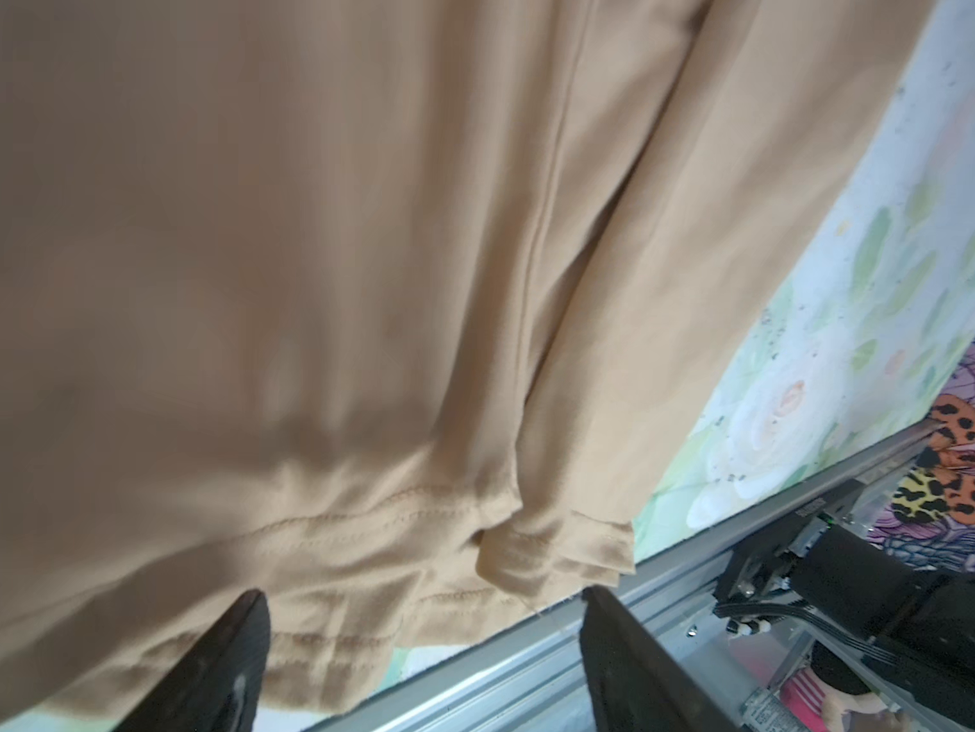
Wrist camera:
In which direction and by how much should the end effector translate sideways to align with the aluminium rail at (493,680)?
Right by 3.4 cm

how much further forward from the gripper tips to the aluminium rail at (493,680)
6.5 cm

Based on the wrist camera, what up or down move of the end effector aligns it with the aluminium rail at (493,680)?
Down by 13.5 cm

